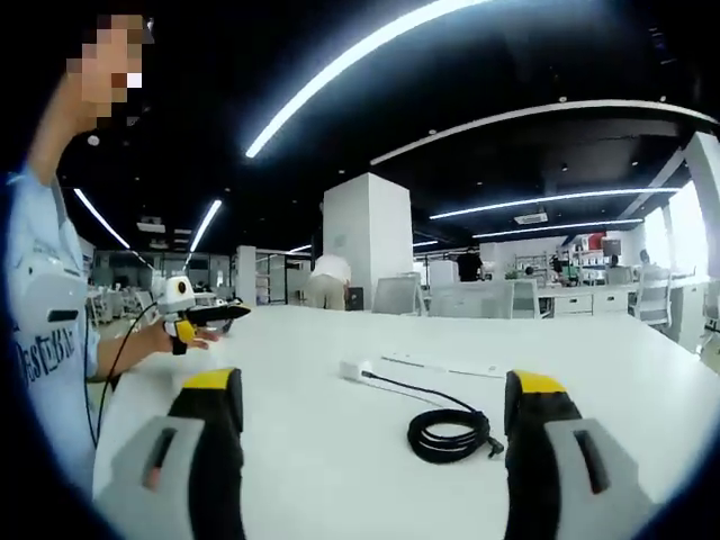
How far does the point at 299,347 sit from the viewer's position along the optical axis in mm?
649

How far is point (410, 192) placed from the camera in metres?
4.43

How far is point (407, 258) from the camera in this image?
3.94 m

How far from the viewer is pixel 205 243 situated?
17.877 ft

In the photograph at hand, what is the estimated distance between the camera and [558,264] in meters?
4.53

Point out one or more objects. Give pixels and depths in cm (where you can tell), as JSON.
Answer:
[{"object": "adapter", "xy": [354, 370], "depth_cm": 40.0}, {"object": "coil", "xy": [450, 434]}]

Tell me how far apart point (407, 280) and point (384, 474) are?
2.21 metres

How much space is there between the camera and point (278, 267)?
5868 mm

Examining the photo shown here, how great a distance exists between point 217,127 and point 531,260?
6908 millimetres

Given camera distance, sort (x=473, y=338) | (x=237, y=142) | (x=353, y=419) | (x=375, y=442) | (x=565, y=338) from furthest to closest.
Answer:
1. (x=237, y=142)
2. (x=473, y=338)
3. (x=565, y=338)
4. (x=353, y=419)
5. (x=375, y=442)

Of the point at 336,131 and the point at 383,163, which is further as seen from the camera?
the point at 383,163

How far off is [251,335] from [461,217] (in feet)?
18.13

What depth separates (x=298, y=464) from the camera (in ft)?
0.55

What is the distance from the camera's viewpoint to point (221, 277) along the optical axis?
18.879 ft

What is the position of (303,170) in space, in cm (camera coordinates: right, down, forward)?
(-108.6, -157.7, 339.6)

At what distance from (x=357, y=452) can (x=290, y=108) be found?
254.1 centimetres

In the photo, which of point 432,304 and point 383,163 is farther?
point 383,163

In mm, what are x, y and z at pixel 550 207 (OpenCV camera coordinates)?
(4444, -1576, 4557)
